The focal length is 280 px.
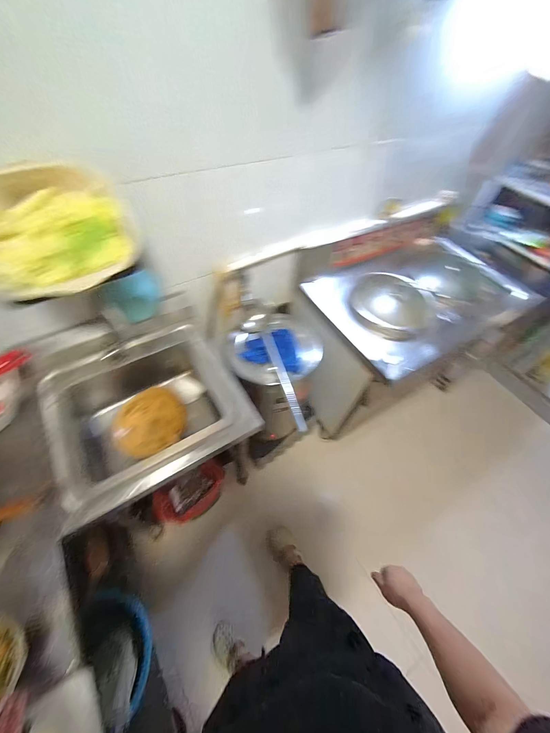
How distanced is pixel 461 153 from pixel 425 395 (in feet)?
4.091

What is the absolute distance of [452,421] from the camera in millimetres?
1726

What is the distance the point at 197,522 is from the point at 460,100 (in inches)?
82.94

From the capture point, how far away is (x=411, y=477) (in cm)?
179.9

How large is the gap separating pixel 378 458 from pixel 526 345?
105.4cm

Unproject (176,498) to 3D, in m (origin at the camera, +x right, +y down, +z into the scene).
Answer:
(-0.397, 0.531, 1.105)

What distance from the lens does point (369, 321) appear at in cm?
102.8

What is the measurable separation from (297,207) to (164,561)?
1.458m

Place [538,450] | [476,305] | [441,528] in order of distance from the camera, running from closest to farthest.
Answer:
[476,305], [538,450], [441,528]

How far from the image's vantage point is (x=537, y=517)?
1.470 meters

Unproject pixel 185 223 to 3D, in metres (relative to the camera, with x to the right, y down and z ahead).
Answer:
(-0.255, -0.406, 0.786)

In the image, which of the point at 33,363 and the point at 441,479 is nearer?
the point at 33,363

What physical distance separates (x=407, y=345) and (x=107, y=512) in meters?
1.003

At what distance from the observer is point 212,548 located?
4.068ft

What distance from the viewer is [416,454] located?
178.4 cm

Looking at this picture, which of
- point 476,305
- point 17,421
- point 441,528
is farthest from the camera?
point 441,528

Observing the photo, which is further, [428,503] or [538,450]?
[428,503]

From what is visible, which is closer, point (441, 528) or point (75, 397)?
point (75, 397)

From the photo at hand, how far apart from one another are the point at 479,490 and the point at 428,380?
0.709m

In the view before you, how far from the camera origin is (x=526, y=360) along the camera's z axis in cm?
155.8

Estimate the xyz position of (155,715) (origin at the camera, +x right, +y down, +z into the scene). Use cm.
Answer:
(-33.3, 97.0, 76.4)

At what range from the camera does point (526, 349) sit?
1.539 m

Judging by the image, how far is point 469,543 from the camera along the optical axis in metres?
1.608
